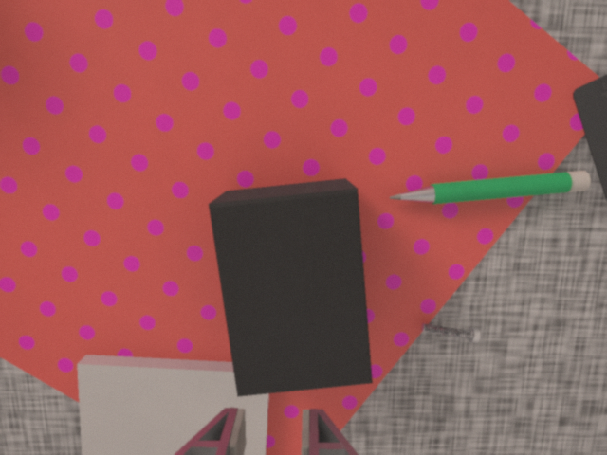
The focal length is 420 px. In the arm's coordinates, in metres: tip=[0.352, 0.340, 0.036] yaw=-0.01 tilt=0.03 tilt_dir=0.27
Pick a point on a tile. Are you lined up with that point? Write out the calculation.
Tile: pixel (158, 404)
Spot straight below the gripper: (280, 347)
Gap right in the picture ≈ -0.064 m
Gap up in the picture ≈ -0.050 m
Picture right, in the arm's axes = (cos(yaw), sin(yaw)) = (cos(-0.01), sin(-0.01)) = (1.000, -0.010)
Picture up, in the arm's axes = (-sin(yaw), cos(yaw)) = (0.010, 1.000)
Move = gap right · picture right + gap up · picture up = -0.064 · (1.000, -0.010) + (-0.050) · (0.010, 1.000) = (-0.065, -0.049) m
Goal = tip + move = (0.352, 0.340) + (-0.065, -0.049) = (0.287, 0.291) m
Length of the move = √((-0.065)² + (-0.049)²) = 0.081 m
Lined up (within 0.02 m)? 0.081 ≥ 0.02, so no
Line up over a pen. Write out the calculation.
Pen: pixel (499, 188)
Spot straight below the gripper: (280, 347)
Gap right in the picture ≈ 0.098 m
Gap up in the picture ≈ 0.060 m
Picture right, in the arm's axes = (cos(yaw), sin(yaw)) = (cos(-0.01), sin(-0.01)) = (1.000, -0.010)
Picture up, in the arm's axes = (-sin(yaw), cos(yaw)) = (0.010, 1.000)
Move = gap right · picture right + gap up · picture up = 0.098 · (1.000, -0.010) + 0.060 · (0.010, 1.000) = (0.099, 0.059) m
Goal = tip + move = (0.352, 0.340) + (0.099, 0.059) = (0.451, 0.399) m
Length of the move = √(0.099² + 0.059²) = 0.115 m
Lined up to begin with (within 0.02 m)? 0.115 ≥ 0.02, so no
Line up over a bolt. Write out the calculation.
Bolt: pixel (469, 334)
Spot straight below the gripper: (280, 347)
Gap right in the picture ≈ 0.093 m
Gap up in the picture ≈ -0.014 m (measured parallel to the ground, though from here the point appears above the landing spot)
Picture right, in the arm's axes = (cos(yaw), sin(yaw)) = (cos(-0.01), sin(-0.01)) = (1.000, -0.010)
Picture up, in the arm's axes = (-sin(yaw), cos(yaw)) = (0.010, 1.000)
Move = gap right · picture right + gap up · picture up = 0.093 · (1.000, -0.010) + (-0.014) · (0.010, 1.000) = (0.093, -0.015) m
Goal = tip + move = (0.352, 0.340) + (0.093, -0.015) = (0.445, 0.325) m
Length of the move = √(0.093² + (-0.015)²) = 0.094 m
Lined up to begin with (within 0.02 m)? 0.094 ≥ 0.02, so no
